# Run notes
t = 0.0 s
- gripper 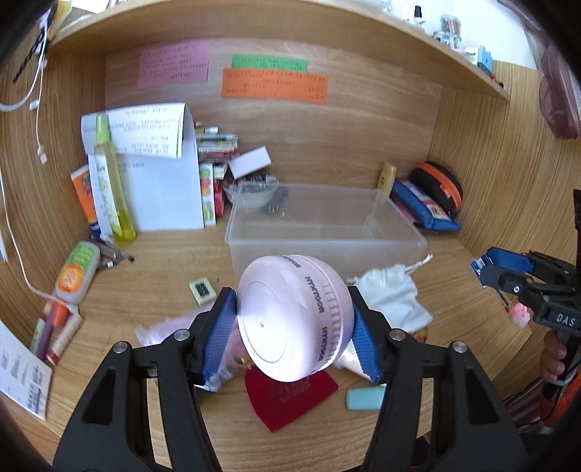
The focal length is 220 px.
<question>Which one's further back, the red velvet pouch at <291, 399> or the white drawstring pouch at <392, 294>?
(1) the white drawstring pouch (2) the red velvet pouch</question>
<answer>(1) the white drawstring pouch</answer>
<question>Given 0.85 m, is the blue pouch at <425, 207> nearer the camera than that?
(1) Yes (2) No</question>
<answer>(1) Yes</answer>
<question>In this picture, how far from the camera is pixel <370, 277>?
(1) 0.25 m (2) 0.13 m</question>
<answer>(1) 0.25 m</answer>
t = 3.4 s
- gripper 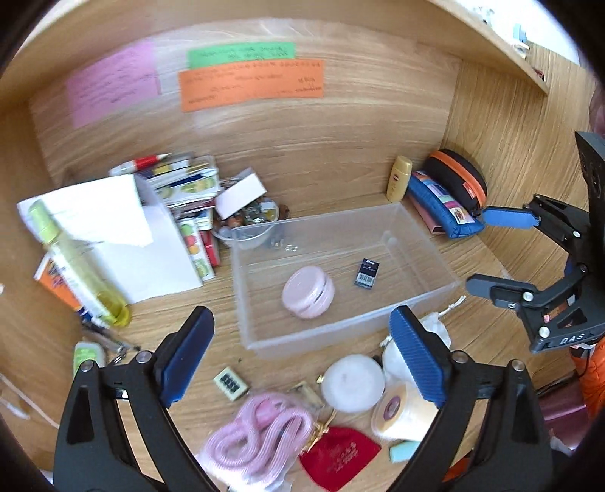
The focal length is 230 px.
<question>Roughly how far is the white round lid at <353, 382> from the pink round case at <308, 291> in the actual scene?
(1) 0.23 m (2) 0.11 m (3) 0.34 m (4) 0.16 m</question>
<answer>(2) 0.11 m</answer>
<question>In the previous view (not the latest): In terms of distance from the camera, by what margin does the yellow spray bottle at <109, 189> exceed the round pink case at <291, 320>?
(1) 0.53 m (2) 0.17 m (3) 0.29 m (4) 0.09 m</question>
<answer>(2) 0.17 m</answer>
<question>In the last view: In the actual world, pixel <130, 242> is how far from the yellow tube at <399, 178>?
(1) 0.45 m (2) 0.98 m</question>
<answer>(1) 0.45 m</answer>
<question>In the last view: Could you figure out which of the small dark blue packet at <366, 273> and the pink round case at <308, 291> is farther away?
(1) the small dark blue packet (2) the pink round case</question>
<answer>(1) the small dark blue packet</answer>
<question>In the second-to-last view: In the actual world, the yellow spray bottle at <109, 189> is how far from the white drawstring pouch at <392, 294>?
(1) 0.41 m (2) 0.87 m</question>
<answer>(1) 0.41 m</answer>
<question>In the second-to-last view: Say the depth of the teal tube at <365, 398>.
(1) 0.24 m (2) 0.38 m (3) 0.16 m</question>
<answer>(3) 0.16 m</answer>
